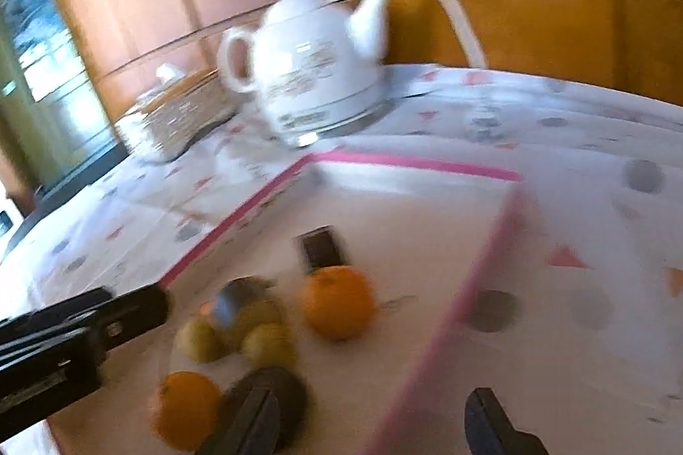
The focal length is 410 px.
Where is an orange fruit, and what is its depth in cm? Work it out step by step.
Position in the image: (337, 294)
Edge pixels: (329, 267), (347, 338)
Span in the image = √((347 − 329)² + (338 − 267)²) = 73 px
True span ≈ 3.8 cm
Distance from the camera = focal length × true span ÷ span in the image = 410 × 3.8 ÷ 73 = 21.3 cm
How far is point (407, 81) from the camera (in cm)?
47.3
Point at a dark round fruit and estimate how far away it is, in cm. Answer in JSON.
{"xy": [289, 390], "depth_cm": 17.3}
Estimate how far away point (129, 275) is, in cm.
33.4
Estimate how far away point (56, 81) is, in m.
2.58
